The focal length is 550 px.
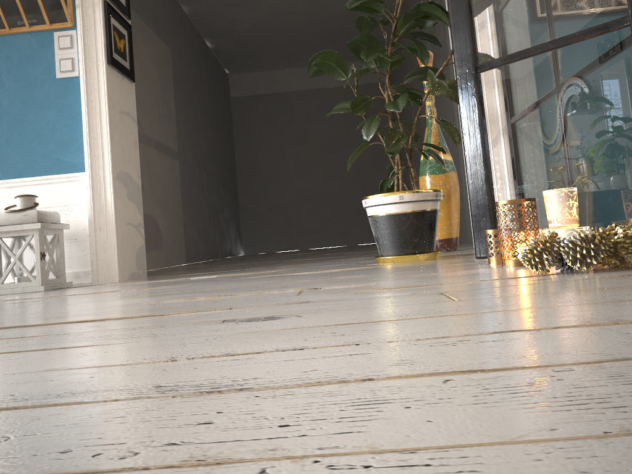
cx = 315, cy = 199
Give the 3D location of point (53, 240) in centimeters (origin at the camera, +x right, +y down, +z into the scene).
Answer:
(-132, 20, 274)

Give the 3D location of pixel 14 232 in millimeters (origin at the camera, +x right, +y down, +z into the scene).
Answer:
(-1430, 155, 2590)

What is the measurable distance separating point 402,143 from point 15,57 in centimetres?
220

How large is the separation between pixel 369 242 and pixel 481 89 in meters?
7.03

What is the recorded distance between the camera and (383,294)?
1.14 m

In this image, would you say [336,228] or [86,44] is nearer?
[86,44]

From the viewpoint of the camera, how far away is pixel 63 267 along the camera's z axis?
110 inches

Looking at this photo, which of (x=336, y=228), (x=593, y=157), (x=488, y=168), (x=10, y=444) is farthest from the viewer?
(x=336, y=228)

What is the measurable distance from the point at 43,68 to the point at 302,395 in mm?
3075

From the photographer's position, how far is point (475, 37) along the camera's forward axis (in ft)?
6.17

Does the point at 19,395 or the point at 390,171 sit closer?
the point at 19,395

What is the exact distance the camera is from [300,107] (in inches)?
355

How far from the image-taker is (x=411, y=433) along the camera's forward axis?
336 millimetres

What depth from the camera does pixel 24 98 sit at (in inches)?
117

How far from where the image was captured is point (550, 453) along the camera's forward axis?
287mm

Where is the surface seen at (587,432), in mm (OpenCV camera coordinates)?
(156, 134, 314)

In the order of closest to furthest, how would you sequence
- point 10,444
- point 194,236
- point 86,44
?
1. point 10,444
2. point 86,44
3. point 194,236

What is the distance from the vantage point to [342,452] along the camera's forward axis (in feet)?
1.03

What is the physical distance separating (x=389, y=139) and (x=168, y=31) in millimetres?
4226

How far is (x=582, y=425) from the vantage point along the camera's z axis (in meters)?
0.33

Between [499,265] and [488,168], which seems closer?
[499,265]

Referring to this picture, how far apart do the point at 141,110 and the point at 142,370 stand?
174 inches

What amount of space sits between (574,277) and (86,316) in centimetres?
103
